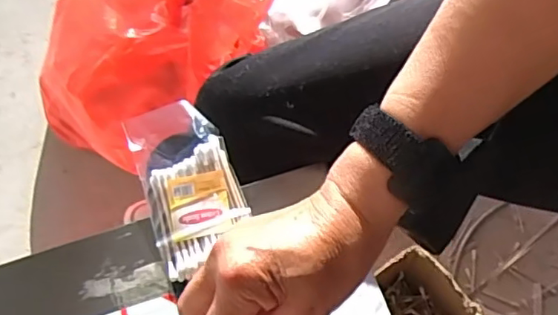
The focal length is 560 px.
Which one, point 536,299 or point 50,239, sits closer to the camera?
point 536,299

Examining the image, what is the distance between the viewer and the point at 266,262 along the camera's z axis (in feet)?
0.931

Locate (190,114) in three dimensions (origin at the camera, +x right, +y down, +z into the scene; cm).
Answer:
(-6.4, -3.1, 40.6)

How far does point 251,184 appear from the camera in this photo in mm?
394

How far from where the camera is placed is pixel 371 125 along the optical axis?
0.299m

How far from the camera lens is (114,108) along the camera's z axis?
861 mm

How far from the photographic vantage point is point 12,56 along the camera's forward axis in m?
1.051

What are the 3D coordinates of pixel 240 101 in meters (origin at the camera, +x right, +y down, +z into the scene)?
(-0.027, -0.039, 0.393)

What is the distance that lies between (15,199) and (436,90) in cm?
81.7

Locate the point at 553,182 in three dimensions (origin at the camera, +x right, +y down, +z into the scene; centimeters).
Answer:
(17.6, 1.6, 36.2)

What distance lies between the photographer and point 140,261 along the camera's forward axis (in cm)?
37.6

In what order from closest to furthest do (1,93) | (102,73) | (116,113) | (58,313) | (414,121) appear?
(414,121) < (58,313) < (102,73) < (116,113) < (1,93)

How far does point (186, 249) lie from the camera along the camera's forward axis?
0.368 metres

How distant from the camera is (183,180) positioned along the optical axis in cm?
38.5

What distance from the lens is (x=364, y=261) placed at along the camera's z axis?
0.967 feet

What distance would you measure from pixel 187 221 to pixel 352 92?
0.455 feet

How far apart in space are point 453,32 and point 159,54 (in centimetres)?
58.3

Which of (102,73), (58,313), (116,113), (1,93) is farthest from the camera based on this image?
(1,93)

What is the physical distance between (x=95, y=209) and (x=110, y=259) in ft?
1.807

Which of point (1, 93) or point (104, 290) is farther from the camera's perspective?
point (1, 93)

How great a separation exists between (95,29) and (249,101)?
50.3 cm

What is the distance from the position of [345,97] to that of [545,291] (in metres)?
0.569

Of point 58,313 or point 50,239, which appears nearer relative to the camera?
point 58,313
